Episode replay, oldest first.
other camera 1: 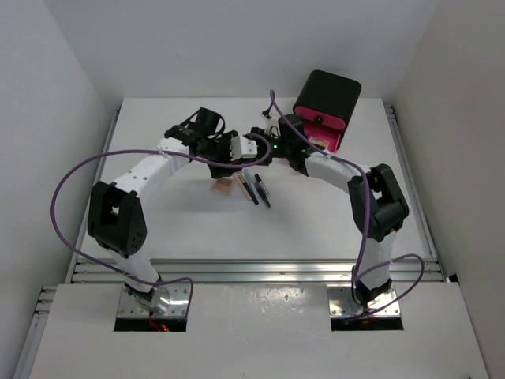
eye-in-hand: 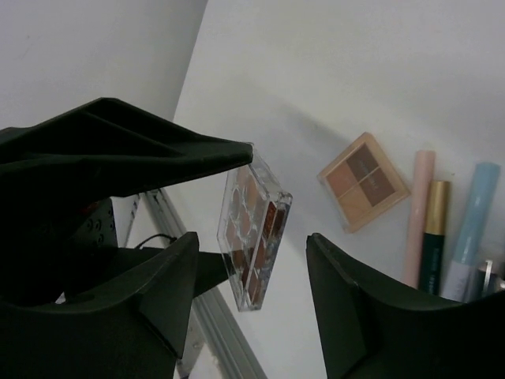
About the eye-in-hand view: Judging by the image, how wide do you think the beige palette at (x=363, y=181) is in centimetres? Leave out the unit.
6.2

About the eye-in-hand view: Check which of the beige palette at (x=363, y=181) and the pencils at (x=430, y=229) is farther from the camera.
beige palette

